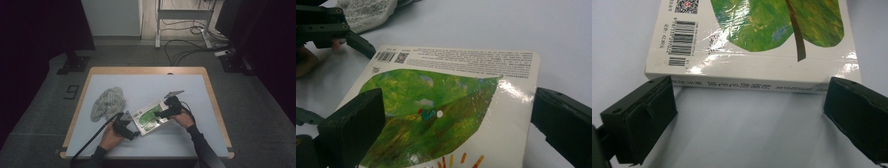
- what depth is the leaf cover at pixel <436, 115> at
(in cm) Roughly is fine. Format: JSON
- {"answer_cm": 12}
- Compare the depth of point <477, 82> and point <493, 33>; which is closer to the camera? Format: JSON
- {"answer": "point <477, 82>"}
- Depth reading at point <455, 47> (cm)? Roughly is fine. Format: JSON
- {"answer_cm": 19}
